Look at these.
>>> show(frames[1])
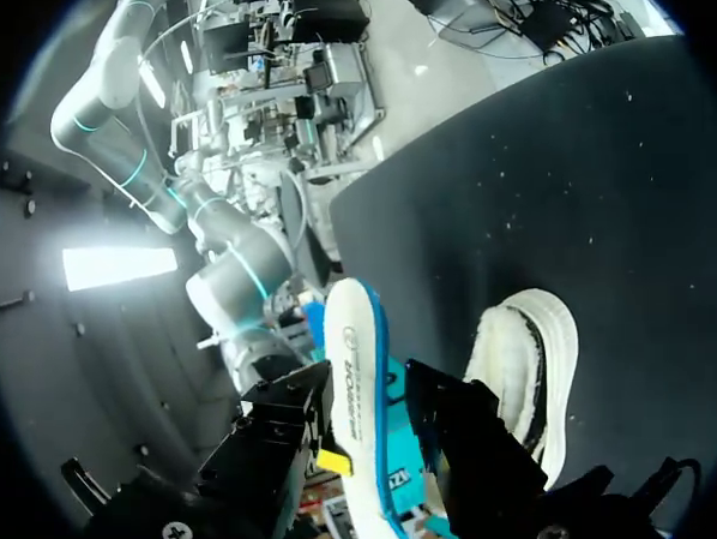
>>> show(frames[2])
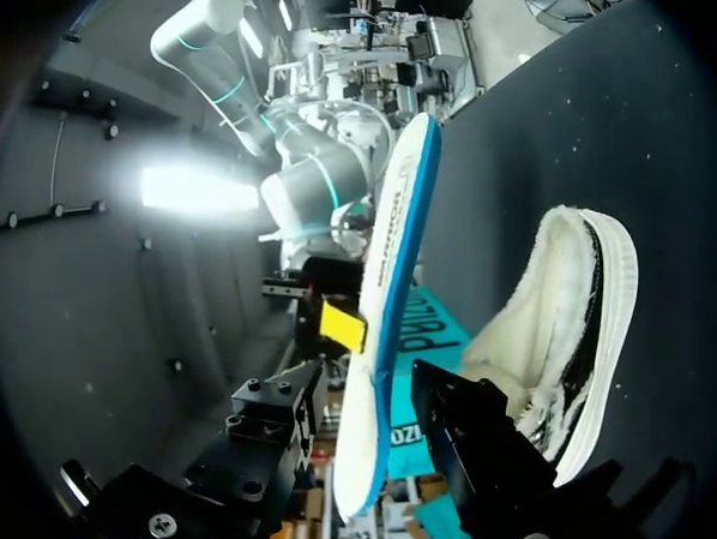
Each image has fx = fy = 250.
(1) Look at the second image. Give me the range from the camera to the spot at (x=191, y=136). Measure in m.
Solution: About 2.247 m.
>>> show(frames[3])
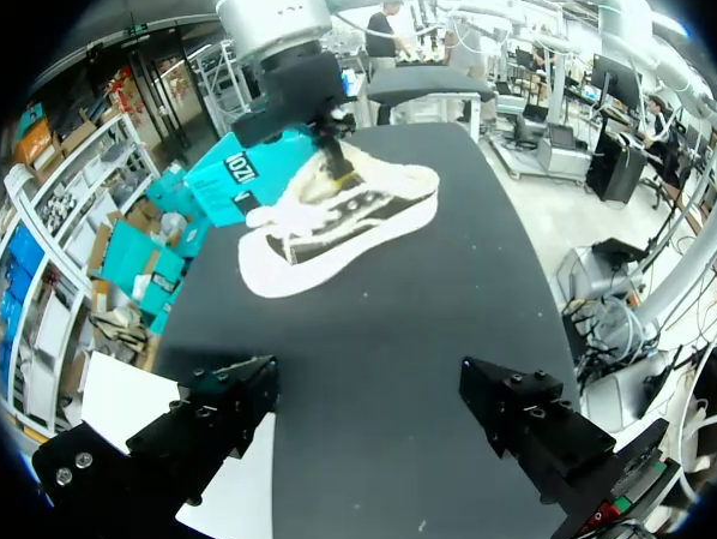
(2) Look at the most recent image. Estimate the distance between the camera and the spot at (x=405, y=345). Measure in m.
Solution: The spot at (x=405, y=345) sits about 0.298 m away.
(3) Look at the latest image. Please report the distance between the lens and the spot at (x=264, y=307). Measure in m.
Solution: It's about 0.374 m away.
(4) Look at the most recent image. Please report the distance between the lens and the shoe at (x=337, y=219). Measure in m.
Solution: Roughly 0.239 m from the viewpoint.
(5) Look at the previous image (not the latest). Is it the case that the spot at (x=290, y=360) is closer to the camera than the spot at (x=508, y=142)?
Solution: no
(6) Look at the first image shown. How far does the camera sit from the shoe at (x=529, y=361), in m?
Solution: It's about 0.132 m away.
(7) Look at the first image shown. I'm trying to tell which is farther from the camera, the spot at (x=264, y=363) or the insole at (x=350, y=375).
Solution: the spot at (x=264, y=363)
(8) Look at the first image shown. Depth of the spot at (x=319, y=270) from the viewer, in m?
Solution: 1.283 m, roughly.
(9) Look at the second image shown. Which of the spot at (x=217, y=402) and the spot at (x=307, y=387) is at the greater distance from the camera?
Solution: The spot at (x=217, y=402), I'd say.
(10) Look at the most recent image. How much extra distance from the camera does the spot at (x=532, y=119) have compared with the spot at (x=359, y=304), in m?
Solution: It's 1.229 m deeper.
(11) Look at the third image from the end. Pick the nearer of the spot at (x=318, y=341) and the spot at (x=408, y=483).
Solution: Pretty sure it's the spot at (x=408, y=483).
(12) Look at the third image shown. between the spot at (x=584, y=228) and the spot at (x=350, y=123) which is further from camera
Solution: I think the spot at (x=584, y=228).
